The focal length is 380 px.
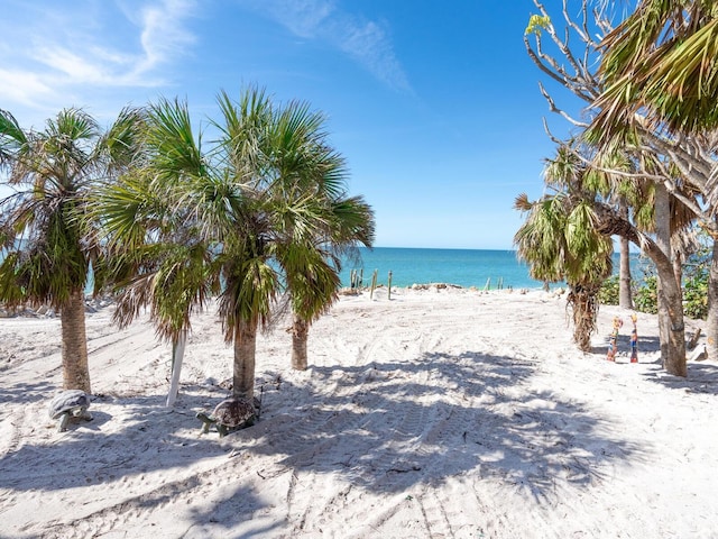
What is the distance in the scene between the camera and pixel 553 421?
18.2 ft

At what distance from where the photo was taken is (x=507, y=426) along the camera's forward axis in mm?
5461

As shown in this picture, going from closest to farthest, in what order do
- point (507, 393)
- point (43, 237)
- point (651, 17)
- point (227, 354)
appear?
point (651, 17), point (43, 237), point (507, 393), point (227, 354)

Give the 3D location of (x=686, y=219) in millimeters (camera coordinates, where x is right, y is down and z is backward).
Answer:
(7770, -1186, -8969)

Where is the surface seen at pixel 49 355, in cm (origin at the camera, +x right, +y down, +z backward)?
(-743, 206, -907)

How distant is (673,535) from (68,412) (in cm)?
707

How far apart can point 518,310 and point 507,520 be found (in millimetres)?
13969

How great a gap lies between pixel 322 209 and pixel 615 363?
763 centimetres

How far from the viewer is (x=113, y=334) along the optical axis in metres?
11.3

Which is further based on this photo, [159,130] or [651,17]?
[159,130]

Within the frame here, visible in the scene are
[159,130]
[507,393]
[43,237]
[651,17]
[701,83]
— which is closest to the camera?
[701,83]

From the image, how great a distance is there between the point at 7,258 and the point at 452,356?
327 inches

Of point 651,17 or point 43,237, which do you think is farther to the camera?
point 43,237

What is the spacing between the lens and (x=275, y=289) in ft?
14.6

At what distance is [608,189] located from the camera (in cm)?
811

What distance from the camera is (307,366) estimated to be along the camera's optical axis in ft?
26.4

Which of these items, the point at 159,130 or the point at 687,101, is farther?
the point at 159,130

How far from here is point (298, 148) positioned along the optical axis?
4.86 m

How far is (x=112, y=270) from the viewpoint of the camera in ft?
17.4

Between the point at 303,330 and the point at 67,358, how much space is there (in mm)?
3862

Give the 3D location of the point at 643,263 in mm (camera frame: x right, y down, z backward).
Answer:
(13043, -283, -17312)

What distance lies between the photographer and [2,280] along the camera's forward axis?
5.07 meters

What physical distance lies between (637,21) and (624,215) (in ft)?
21.5
